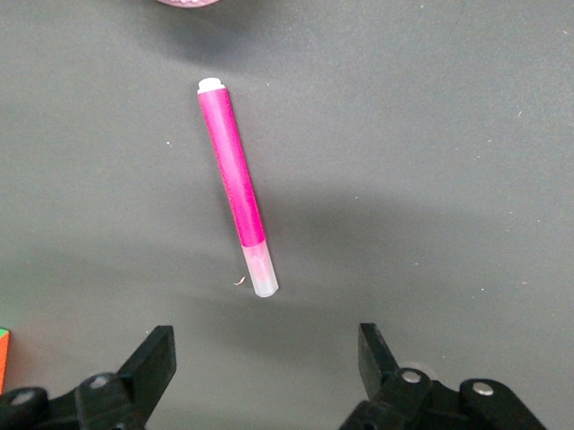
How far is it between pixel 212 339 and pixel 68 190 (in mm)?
136

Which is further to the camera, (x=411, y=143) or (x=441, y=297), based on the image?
(x=441, y=297)

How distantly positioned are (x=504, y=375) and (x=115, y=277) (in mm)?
288

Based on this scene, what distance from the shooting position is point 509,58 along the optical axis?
0.191 m

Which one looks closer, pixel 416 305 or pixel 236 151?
pixel 236 151

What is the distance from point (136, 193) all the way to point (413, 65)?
0.590ft

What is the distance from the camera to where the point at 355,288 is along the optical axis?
0.768ft

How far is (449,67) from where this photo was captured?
0.632 feet

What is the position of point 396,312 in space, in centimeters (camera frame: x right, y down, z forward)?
(7.4, 6.4, 23.9)

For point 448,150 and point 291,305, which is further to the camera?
point 291,305

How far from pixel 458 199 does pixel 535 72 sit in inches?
3.17

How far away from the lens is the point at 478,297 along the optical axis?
0.236 m

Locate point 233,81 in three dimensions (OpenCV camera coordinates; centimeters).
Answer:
(-3.2, -7.7, 19.6)

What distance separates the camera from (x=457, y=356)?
25.0 cm

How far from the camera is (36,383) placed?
0.259 meters

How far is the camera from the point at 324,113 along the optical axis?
20.0cm

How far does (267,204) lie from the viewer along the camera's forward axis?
0.217m

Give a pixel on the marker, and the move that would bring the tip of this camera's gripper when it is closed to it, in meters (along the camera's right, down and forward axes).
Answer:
(235, 179), offset (-0.021, -0.085, 0.035)
